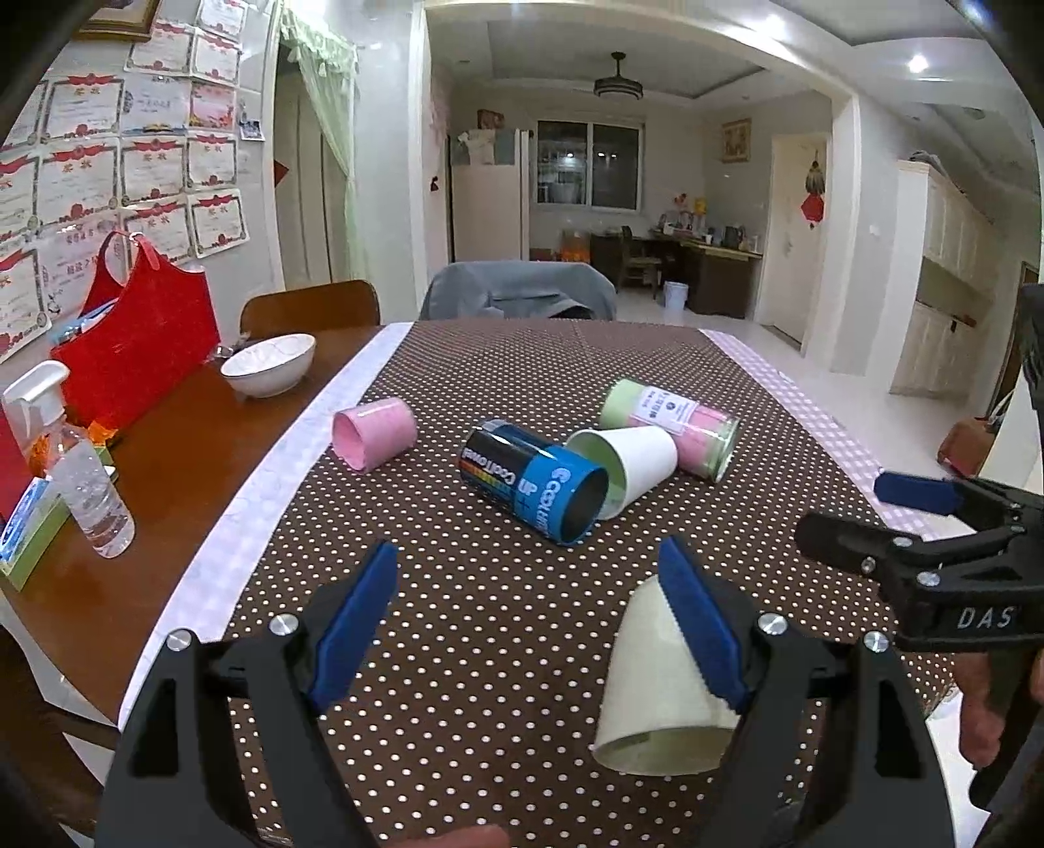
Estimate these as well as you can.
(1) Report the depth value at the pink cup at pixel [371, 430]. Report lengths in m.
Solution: Roughly 0.353 m from the viewpoint.
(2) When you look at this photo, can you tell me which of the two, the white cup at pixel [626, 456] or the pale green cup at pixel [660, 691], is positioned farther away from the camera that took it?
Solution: The white cup is the farther one.
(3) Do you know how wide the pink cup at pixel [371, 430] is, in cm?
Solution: I'd put it at 6.0 cm.
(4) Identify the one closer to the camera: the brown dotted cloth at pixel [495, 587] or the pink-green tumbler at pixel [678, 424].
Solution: The brown dotted cloth is in front.
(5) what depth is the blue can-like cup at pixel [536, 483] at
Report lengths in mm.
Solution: The blue can-like cup at pixel [536, 483] sits about 283 mm away.
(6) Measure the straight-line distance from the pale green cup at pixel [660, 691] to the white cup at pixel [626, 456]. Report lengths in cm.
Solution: My estimate is 18.6 cm.
